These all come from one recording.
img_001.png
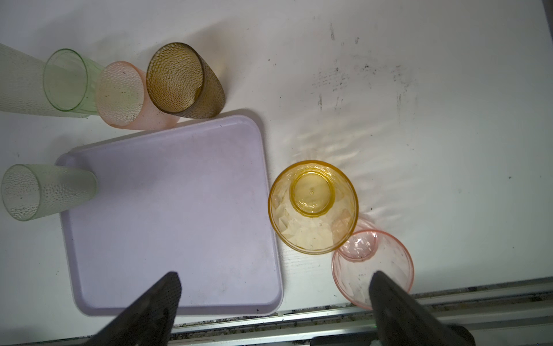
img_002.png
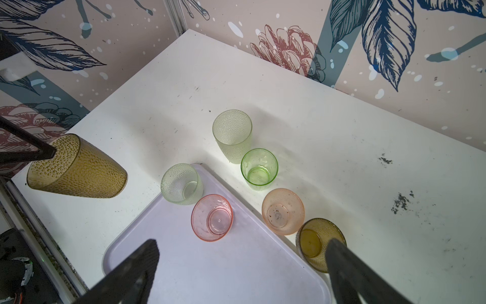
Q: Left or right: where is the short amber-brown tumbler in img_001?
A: left
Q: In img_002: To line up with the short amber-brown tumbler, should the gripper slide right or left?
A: left
